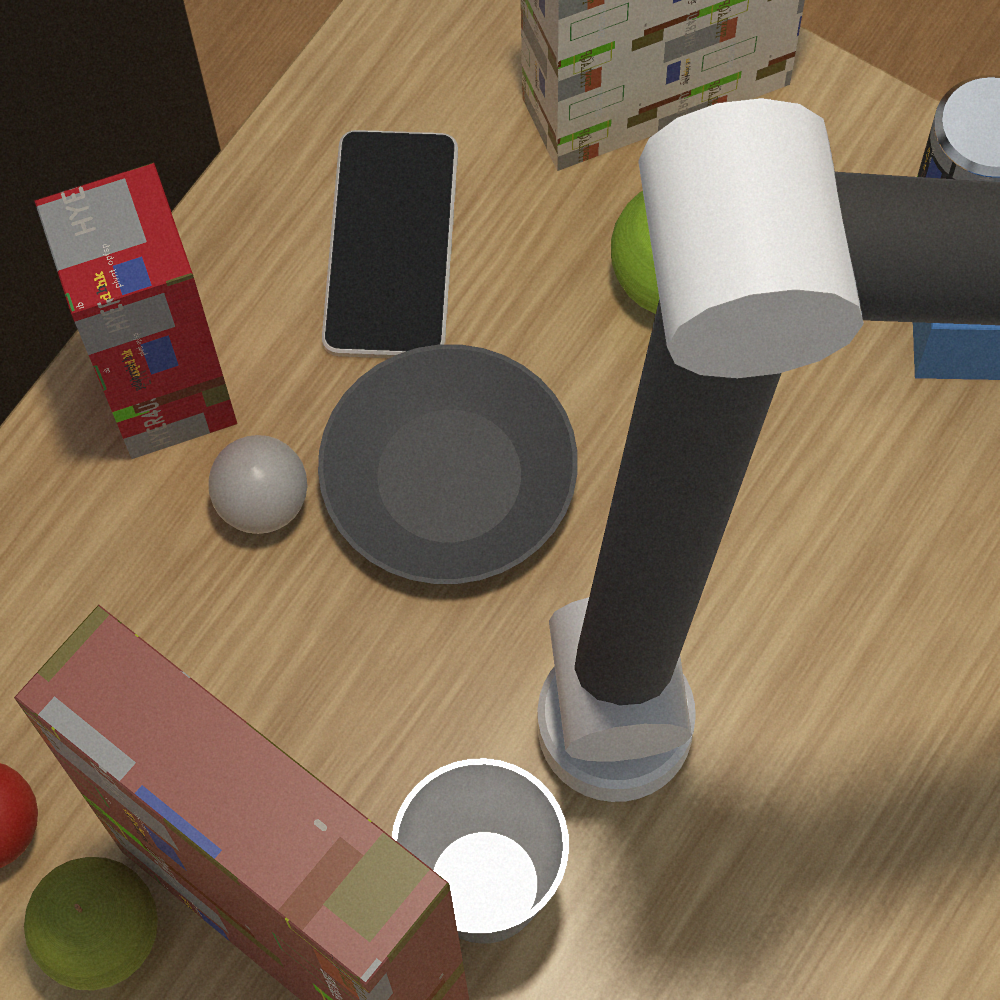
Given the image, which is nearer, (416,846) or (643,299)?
(416,846)

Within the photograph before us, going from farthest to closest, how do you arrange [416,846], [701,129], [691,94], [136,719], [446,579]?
[691,94] > [446,579] > [416,846] > [136,719] > [701,129]

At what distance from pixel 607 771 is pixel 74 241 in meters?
0.403

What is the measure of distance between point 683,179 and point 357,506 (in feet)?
2.029

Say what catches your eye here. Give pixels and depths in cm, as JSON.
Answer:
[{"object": "ball", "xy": [257, 484], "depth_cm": 135.6}, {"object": "box", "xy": [242, 826], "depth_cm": 103.8}]

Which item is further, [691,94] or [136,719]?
[691,94]

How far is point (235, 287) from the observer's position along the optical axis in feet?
4.801

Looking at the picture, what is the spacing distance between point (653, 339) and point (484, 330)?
56.9 cm

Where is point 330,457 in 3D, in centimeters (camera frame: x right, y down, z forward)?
(-9.9, -2.5, 139.7)

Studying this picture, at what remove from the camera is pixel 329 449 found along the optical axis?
1.398 meters

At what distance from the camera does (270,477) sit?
4.455 feet

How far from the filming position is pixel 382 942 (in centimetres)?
101.8

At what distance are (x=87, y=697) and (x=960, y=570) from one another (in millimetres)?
556

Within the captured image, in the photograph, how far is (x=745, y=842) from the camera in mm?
1330

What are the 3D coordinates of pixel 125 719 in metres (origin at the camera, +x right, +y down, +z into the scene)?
(-0.165, 0.097, 1.057)

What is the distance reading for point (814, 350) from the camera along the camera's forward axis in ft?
2.704

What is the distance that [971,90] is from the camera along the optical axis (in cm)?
136.5

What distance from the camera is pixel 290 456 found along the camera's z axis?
1.372 m
